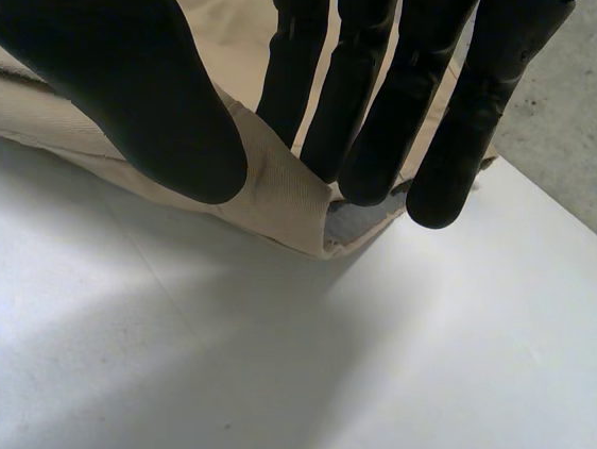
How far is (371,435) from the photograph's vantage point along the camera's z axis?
235 mm

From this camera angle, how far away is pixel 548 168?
54.4 centimetres

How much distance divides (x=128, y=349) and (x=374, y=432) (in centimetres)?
14.2

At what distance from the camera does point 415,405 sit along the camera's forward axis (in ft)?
0.842

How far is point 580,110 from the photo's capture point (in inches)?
19.99

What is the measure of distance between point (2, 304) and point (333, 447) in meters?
0.182

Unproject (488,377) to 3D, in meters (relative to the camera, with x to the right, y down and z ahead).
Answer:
(0.133, 0.107, 0.292)

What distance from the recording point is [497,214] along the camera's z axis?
0.447 m

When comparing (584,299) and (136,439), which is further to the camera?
(584,299)

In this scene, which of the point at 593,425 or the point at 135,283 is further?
the point at 593,425

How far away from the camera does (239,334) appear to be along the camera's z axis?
24.2 cm

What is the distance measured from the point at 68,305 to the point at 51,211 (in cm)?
6.4

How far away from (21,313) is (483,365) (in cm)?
28.9

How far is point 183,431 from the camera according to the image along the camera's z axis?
0.202 metres

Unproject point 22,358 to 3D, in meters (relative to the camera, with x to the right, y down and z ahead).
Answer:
(-0.128, 0.062, 0.196)

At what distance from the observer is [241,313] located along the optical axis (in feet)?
0.822

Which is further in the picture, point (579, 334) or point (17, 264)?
point (579, 334)
